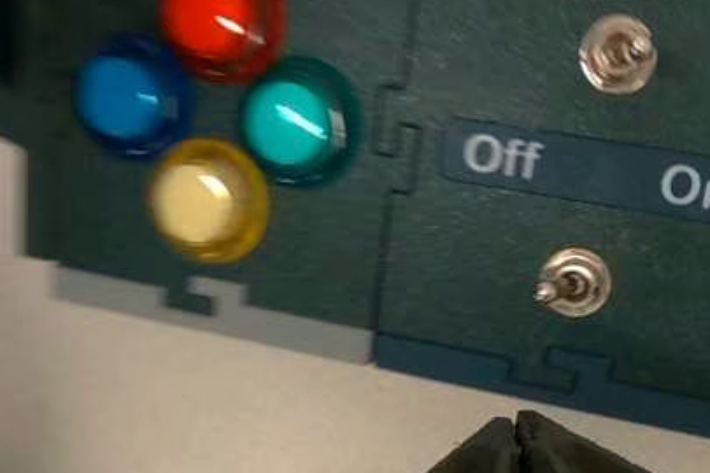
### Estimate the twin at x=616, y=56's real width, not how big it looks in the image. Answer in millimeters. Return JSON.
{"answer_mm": 18}

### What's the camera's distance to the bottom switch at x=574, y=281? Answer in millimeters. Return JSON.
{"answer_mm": 181}

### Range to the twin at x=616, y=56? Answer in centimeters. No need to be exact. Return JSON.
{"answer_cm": 17}

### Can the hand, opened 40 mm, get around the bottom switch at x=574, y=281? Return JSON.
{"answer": true}

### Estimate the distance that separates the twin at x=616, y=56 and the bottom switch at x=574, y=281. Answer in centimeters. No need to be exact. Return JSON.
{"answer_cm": 5}

